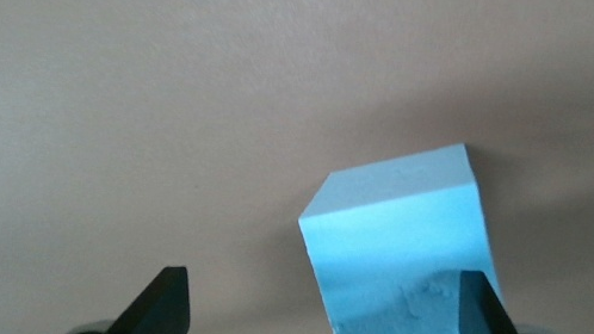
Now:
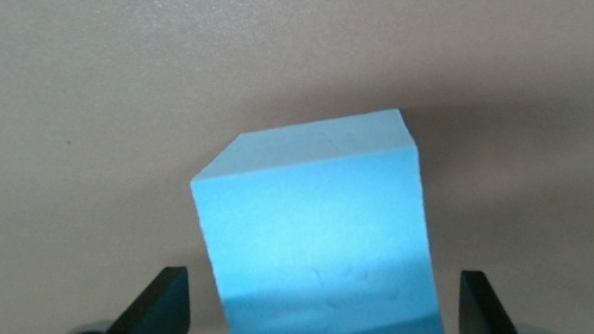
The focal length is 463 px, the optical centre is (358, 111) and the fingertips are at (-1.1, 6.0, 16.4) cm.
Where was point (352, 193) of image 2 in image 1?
[430, 223]
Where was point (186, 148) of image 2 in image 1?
[289, 186]
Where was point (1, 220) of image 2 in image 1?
[150, 250]
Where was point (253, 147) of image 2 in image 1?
[343, 185]
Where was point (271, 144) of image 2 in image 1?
[357, 183]
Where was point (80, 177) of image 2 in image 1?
[208, 213]
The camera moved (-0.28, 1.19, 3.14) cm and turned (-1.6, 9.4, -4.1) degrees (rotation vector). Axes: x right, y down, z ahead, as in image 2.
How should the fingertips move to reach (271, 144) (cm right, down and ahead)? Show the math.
Match in image 1: (357, 183)
Lens distortion: small
With the camera's turn undone = (357, 183) rotated by (1.6, -9.4, 4.1) degrees = (276, 168)
Shift in y = 168 − 144 = 24 px
Pixels from centre = 168 − 111 = 57 px
Depth = (focal length × move down − pixels from centre × move ahead) ÷ shift = (463 × 1.19 − 57 × 3.14) ÷ 24 = (550.97 − 178.98) ÷ 24 = 371.99 ÷ 24 = 15.5 cm
Right of the camera = (x − centre x) × depth ÷ focal length = (271 − 358) × 15.5 ÷ 463 = -2.9 cm
Down from the camera = (y − centre y) × depth ÷ focal length = (144 − 111) × 15.5 ÷ 463 = 1.1 cm
Offset = (right, down, depth) − fingertips = (-2.9, 1.1, 15.5) − (-1.1, 6.0, 16.4) = (-1.8, -4.9, -0.9) cm
Between the fingers? no
